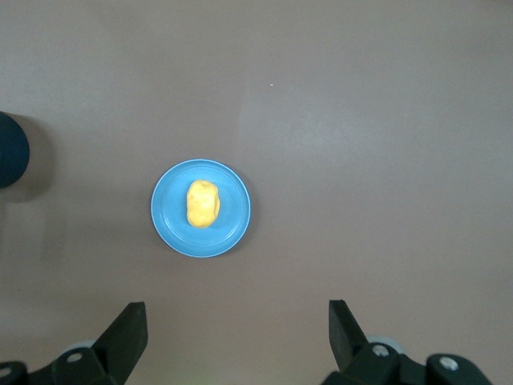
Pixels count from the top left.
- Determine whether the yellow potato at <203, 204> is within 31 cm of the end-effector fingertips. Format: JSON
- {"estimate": false}
